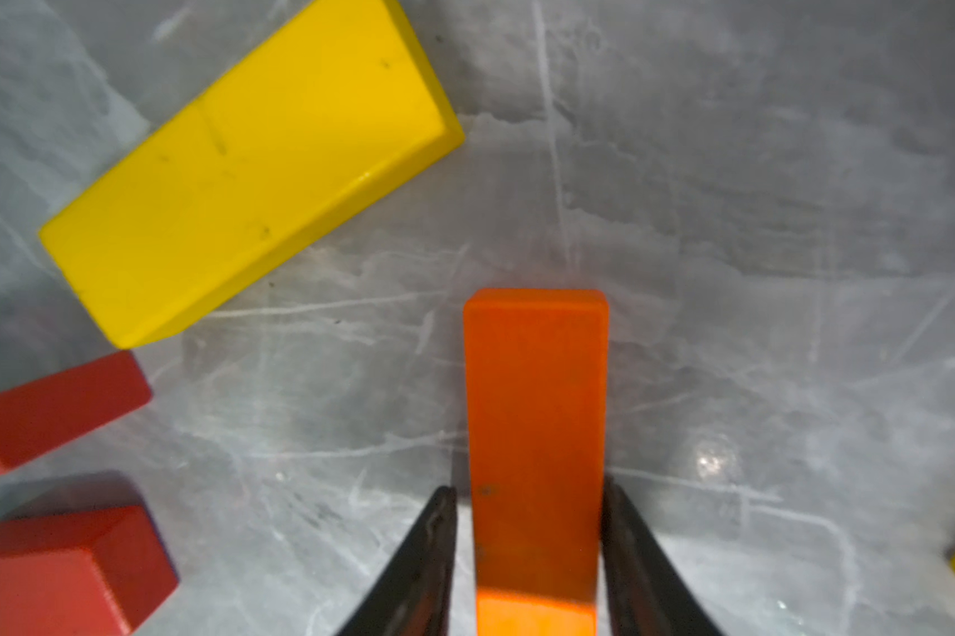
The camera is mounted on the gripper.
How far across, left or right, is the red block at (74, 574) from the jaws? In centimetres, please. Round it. 12 left
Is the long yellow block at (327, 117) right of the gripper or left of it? left
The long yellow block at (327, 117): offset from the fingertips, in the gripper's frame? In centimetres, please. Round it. 4 left, 8 up and 1 forward
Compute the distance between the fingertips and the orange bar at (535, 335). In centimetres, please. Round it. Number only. 5
